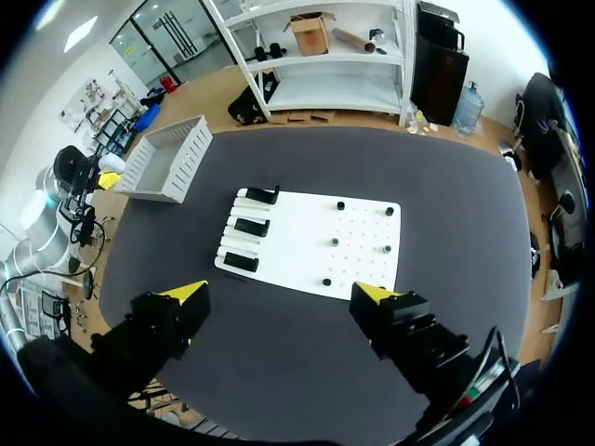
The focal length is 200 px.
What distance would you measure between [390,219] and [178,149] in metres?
0.613

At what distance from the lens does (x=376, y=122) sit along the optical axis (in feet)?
4.147

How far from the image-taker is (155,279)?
36.2 centimetres

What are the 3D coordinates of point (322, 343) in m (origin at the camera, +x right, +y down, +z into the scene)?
(0.052, 0.184, 0.239)

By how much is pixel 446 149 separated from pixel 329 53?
1.047 meters

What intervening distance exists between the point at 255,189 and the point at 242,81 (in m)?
2.598

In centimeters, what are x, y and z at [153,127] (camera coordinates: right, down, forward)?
(-221.1, -149.3, 249.8)

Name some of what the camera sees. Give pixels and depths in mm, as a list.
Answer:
- board [311, 264]: 287 mm

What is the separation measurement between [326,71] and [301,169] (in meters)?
1.647

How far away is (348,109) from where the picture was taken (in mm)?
1256

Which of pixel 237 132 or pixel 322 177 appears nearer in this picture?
pixel 322 177

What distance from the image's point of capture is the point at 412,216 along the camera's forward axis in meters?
0.273

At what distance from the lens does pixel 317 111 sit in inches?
56.00

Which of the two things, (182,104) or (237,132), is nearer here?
(237,132)

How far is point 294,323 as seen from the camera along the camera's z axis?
26.2 centimetres

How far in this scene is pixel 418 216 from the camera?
0.269 m

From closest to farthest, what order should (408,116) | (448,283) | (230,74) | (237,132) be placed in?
1. (448,283)
2. (237,132)
3. (408,116)
4. (230,74)

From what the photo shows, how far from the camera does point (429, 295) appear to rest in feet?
0.718
